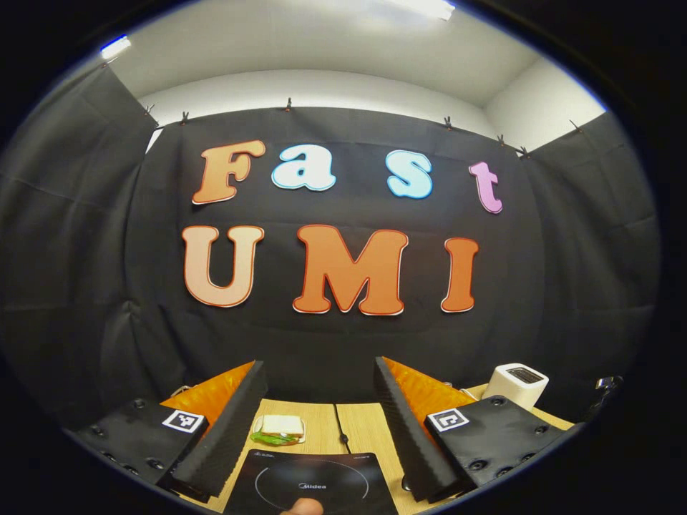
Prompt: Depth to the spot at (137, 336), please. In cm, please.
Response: 52.5 centimetres

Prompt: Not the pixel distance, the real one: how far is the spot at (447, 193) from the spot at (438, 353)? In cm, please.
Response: 65.7 centimetres

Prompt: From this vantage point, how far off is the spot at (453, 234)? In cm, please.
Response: 74.9 centimetres

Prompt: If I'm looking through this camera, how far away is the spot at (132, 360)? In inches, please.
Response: 18.1 inches

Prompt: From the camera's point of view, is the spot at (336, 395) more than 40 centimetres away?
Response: Yep

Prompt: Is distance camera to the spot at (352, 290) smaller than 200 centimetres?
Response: Yep

